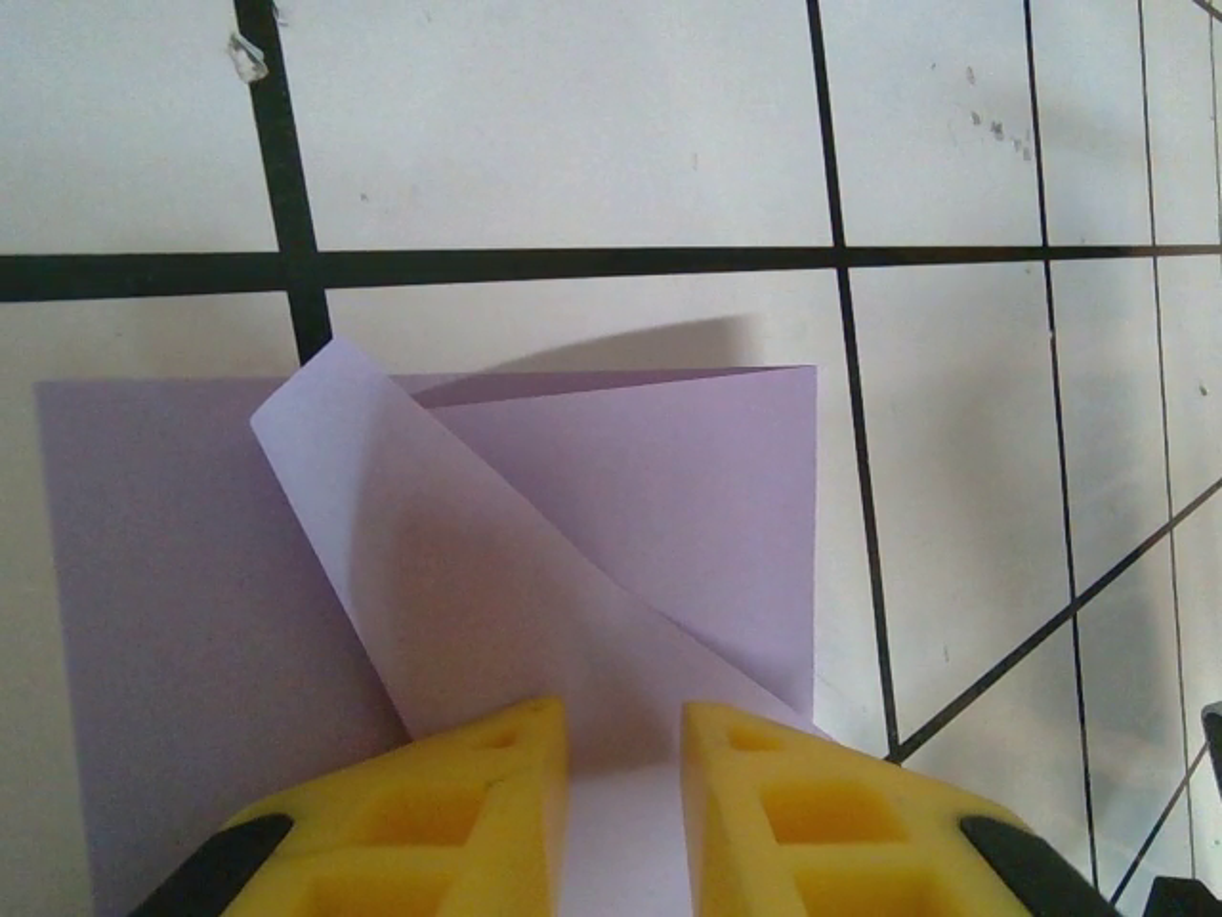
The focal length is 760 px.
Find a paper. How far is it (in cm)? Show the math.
Position in the image: (478, 610)
Edges: (414, 732), (568, 542)
Size in pixels = √((568 − 414)² + (732 − 542)²) = 245 px
True size ≈ 2.8 cm
Depth = focal length × true size / size in pixels = 760 × 2.8 / 245 = 8.7 cm
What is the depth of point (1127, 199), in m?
0.249
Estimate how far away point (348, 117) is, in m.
0.082
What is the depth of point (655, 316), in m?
0.111
